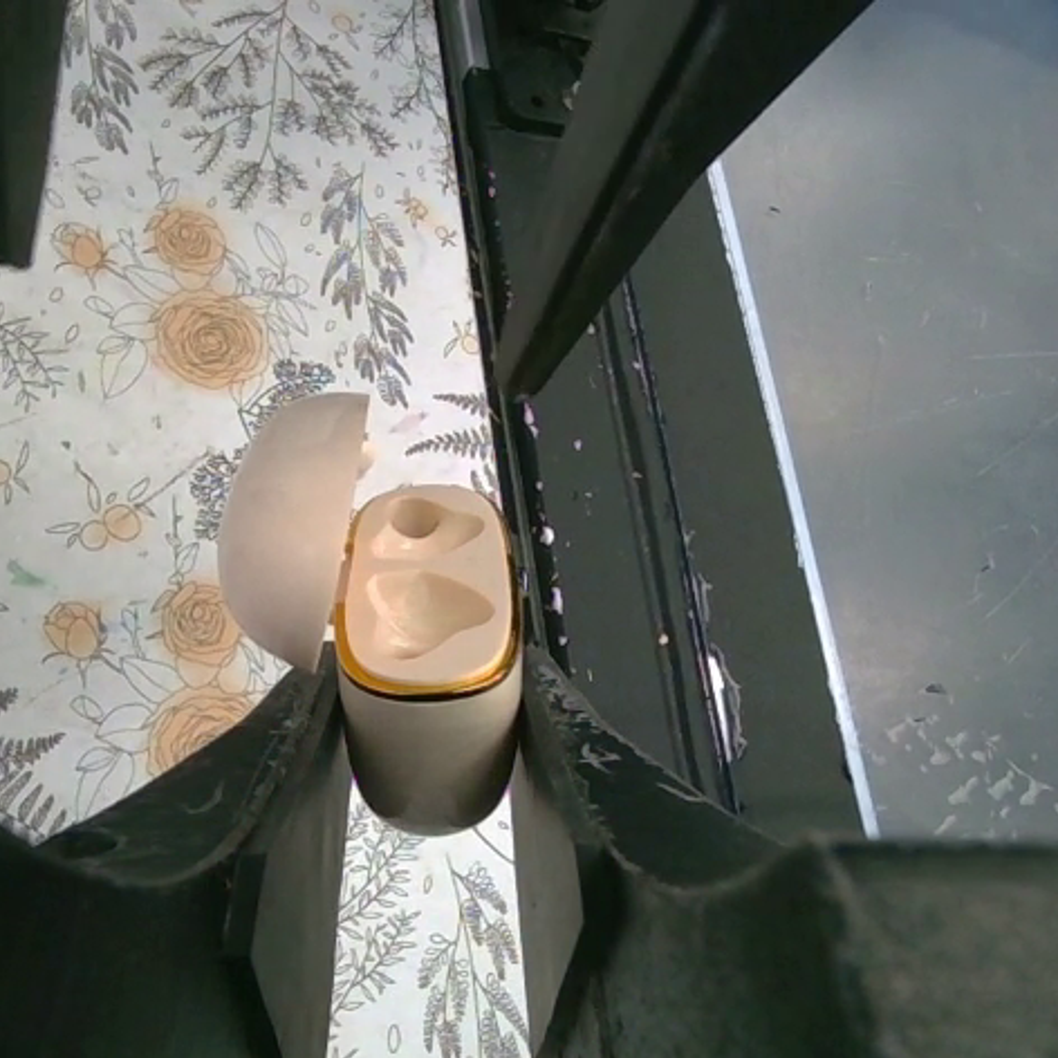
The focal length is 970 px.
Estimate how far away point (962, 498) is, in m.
0.46
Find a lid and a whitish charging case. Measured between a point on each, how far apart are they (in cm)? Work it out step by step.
Lid: pixel (297, 476), depth ≈ 11.9 cm
Whitish charging case: pixel (395, 570), depth ≈ 12.7 cm
Offset in the image plane ≈ 1.7 cm
Depth offset = 12.7 − 11.9 = 0.8 cm
Straight-line distance = √(offset in the image plane² + depth offset²) = √(1.7² + 0.8²) = 1.9 cm
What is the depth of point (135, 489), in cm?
32.4
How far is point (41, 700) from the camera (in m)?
0.29
